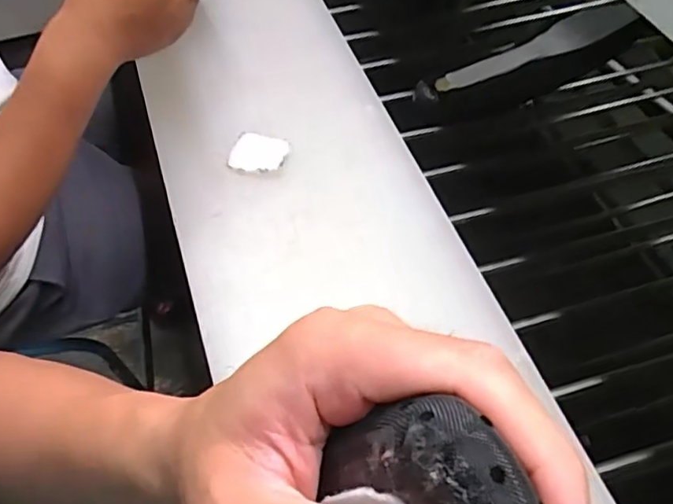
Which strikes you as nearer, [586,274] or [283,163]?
[283,163]

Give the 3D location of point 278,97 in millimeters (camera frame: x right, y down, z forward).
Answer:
(-65, -173, 661)

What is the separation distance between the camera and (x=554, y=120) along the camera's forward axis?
708 mm

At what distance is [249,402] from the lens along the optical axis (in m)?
0.184

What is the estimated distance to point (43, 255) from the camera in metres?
0.622

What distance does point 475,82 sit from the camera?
2.272 feet

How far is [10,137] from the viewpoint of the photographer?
0.456 meters

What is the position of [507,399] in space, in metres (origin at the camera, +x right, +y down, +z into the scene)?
(0.042, 0.037, 0.158)

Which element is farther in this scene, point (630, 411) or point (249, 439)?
point (630, 411)

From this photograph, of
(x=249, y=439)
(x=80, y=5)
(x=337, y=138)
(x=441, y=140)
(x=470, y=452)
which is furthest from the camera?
(x=441, y=140)

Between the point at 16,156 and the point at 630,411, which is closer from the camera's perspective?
the point at 16,156

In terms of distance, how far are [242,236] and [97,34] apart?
0.202 m

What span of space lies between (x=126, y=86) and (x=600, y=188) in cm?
69.1

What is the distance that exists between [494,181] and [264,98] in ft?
0.966

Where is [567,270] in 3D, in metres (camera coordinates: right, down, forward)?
(0.292, 0.021, 0.803)

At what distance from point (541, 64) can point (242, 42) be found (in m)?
0.340

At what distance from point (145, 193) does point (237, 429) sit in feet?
2.105

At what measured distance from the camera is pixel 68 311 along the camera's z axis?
0.705 metres

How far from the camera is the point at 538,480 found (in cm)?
15.0

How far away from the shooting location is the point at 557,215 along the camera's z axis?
0.782 meters

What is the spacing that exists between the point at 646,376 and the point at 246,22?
610mm

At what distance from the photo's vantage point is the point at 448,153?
71.6 centimetres

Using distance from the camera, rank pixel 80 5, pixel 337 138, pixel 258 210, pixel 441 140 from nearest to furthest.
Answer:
pixel 80 5 → pixel 258 210 → pixel 337 138 → pixel 441 140
